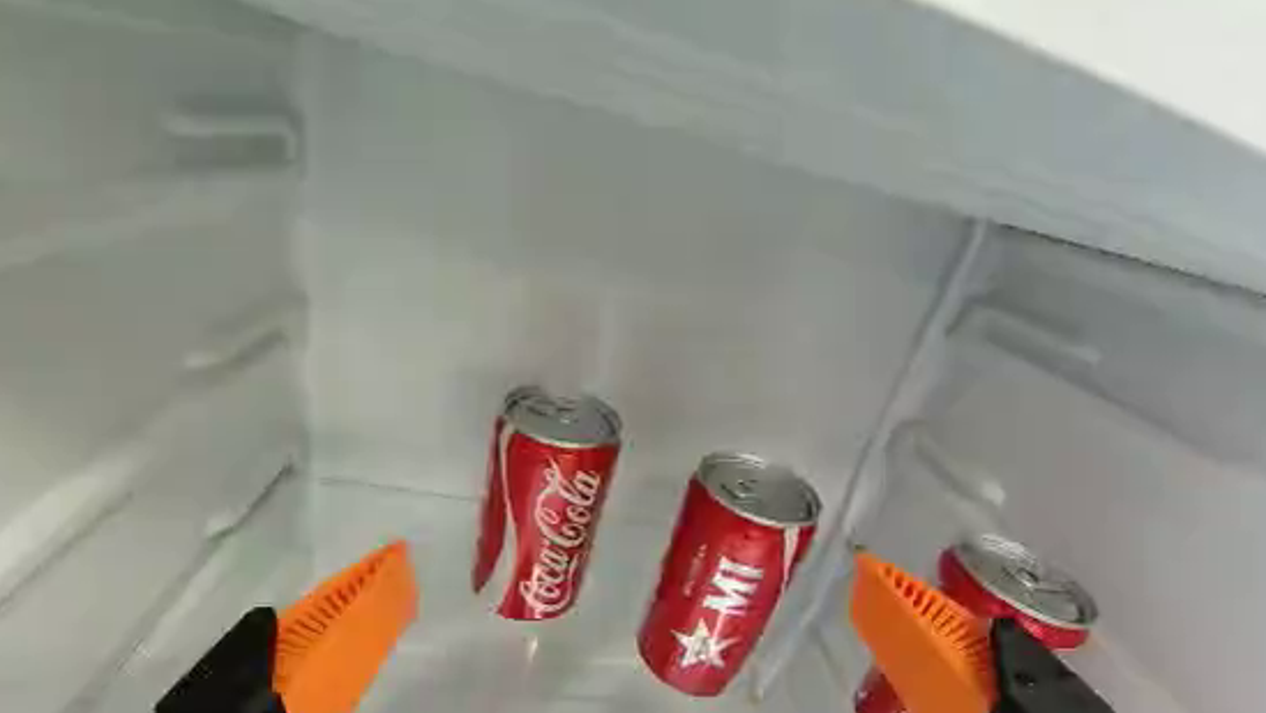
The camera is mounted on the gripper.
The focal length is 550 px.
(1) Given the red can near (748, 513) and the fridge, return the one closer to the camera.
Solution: The red can
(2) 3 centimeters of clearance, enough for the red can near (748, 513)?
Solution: No
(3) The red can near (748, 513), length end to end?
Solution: 10.9 centimeters
